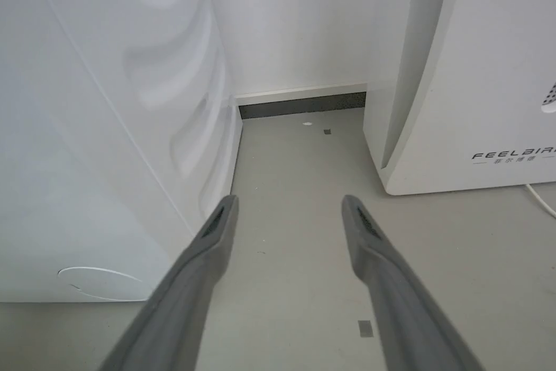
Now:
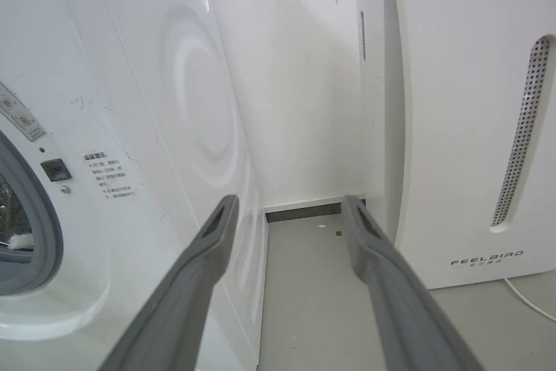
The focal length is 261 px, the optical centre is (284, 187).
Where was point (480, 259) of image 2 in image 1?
[510, 153]
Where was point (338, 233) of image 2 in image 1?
[327, 131]
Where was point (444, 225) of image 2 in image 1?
[483, 95]
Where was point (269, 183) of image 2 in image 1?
[243, 63]
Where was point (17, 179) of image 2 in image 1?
out of view
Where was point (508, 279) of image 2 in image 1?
[531, 185]
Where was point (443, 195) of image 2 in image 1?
[497, 38]
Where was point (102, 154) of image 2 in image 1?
out of view
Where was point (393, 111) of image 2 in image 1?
out of view
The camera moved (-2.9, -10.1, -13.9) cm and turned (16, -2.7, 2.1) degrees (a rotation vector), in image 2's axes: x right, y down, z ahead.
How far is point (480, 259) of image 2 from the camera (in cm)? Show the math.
Same point in image 1: (510, 153)
Lens distortion: too large to triangulate
Estimated depth ≈ 51.4 cm
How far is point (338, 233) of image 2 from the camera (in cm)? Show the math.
Same point in image 1: (327, 131)
Lens distortion: small
Without the rotation = (327, 131) rotated by (-16, 2.7, -2.1) degrees = (338, 203)
Parallax in y = 203 - 233 = -30 px
Pixels from centre = 203 - 187 = 16 px
Depth = (focal length × move down - pixels from centre × move ahead) / parallax = (261 × (-10.1) - 16 × (-13.9)) / (-30) = (-2636.1 - (-222.4)) / (-30) = -2413.7 / (-30) = 80.5 cm
